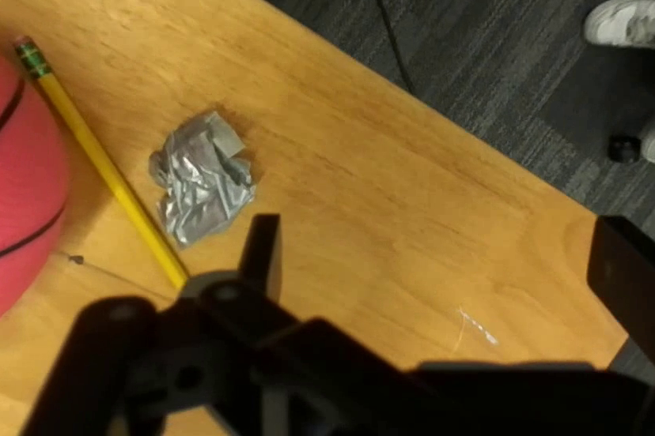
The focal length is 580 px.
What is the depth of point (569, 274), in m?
0.324
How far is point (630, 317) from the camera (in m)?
0.142
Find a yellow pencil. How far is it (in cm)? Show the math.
Position in the image: (104, 163)
Endpoints: (19, 40), (185, 283)
Size in the image = √((185 − 19)² + (283 − 40)²) = 294 px
True size ≈ 12.8 cm
Distance from the camera = focal length × true size ÷ size in the image = 580 × 12.8 ÷ 294 = 25.3 cm
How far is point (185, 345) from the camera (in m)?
0.111
